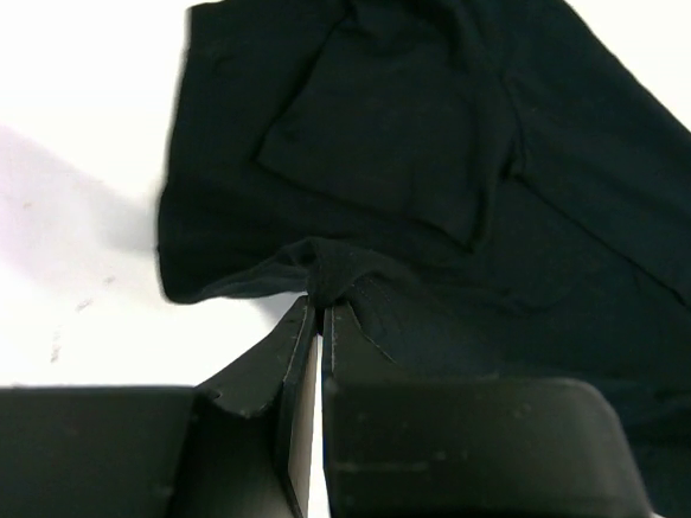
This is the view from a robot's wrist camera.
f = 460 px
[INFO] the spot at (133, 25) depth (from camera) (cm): 26.8
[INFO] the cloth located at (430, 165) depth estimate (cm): 33.0
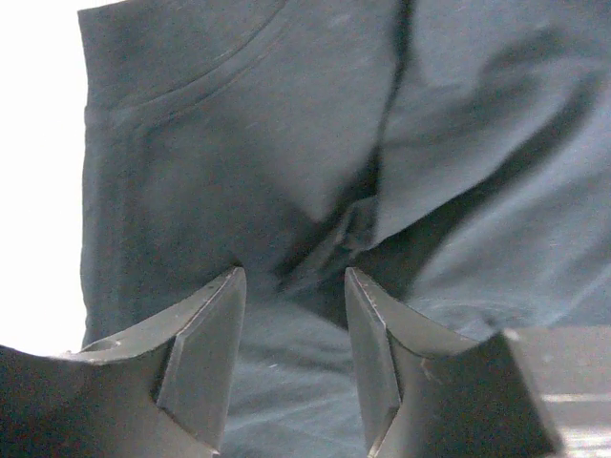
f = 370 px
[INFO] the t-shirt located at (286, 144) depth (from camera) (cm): 12.7
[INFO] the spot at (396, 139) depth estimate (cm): 13.4
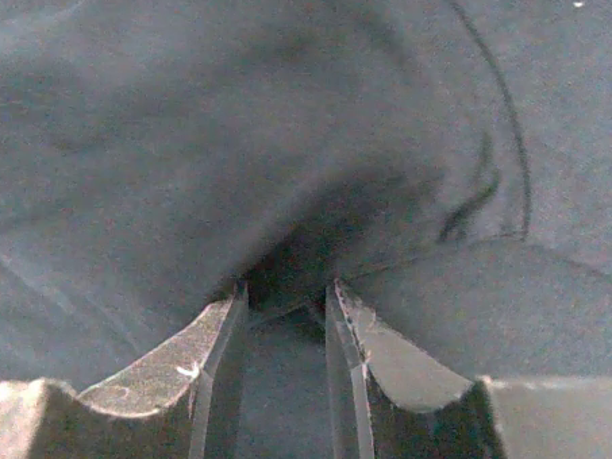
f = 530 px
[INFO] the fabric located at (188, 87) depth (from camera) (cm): 14.4
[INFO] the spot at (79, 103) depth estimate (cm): 15.4
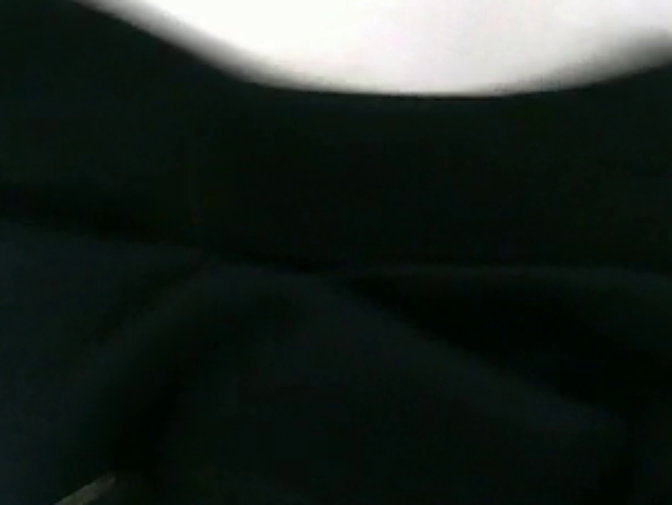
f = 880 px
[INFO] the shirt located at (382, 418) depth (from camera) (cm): 15.3
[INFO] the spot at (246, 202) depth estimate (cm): 16.7
